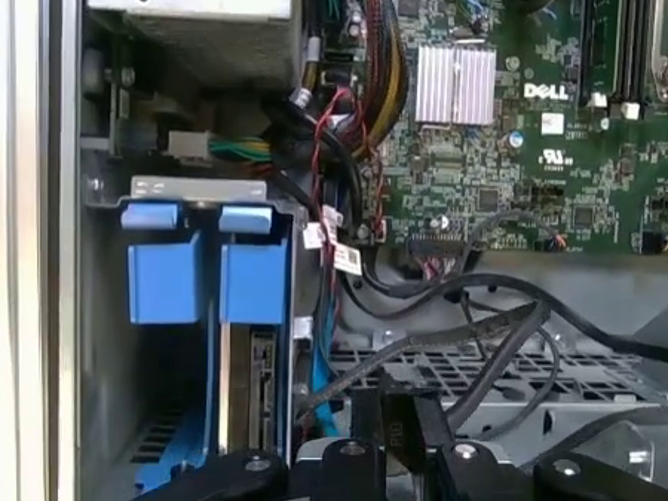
How far does the camera sit from the spot at pixel (103, 240)? Use m.
0.205m
How much distance separates the camera from the spot at pixel (472, 205)? Use m.
0.335m
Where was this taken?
Inside an open computer case
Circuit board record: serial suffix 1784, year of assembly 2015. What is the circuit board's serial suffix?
1784
Let me know the depth of the point at (263, 385). Use m.
0.205m
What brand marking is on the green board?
The green board has the word DELL printed on it in white.
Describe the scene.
The view looks into an open metal computer case, with a green circuit board at the upper right and blue plastic drive holders on the left. Bundles of black and colored cables run through the middle. Black gripper parts are visible along the bottom edge.
